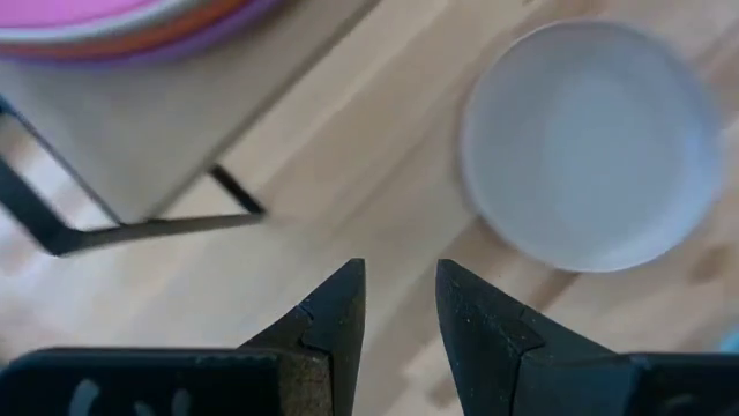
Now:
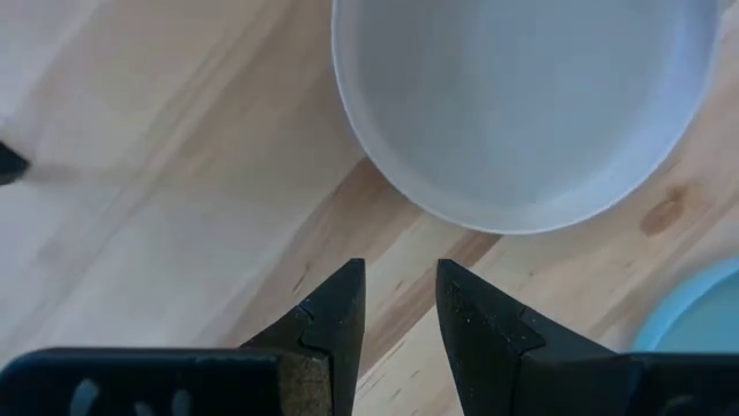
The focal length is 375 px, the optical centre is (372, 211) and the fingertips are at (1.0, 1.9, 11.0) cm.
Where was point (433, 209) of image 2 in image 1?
[526, 249]
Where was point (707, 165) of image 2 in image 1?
[734, 235]
